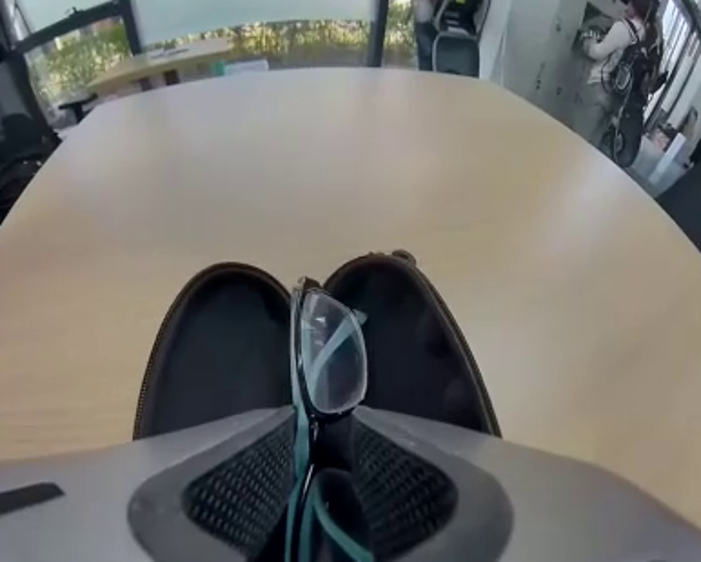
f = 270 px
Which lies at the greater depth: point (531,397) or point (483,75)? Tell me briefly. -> I think point (483,75).
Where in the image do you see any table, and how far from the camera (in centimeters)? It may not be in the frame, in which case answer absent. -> (509,206), 25.6 cm
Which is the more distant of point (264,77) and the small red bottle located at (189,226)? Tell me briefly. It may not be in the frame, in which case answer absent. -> absent
